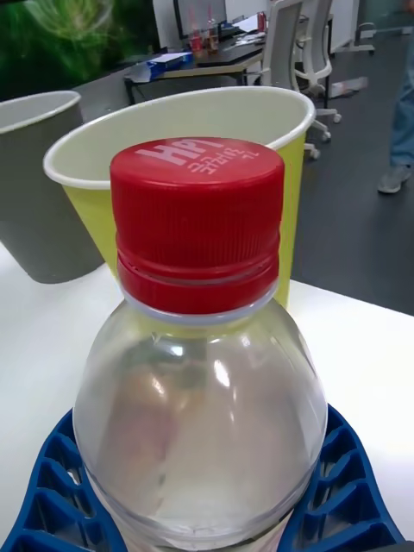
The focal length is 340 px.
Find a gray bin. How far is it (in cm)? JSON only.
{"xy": [38, 222], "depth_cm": 44.7}
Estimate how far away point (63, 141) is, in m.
0.286
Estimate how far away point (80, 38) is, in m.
1.543
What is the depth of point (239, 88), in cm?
31.6
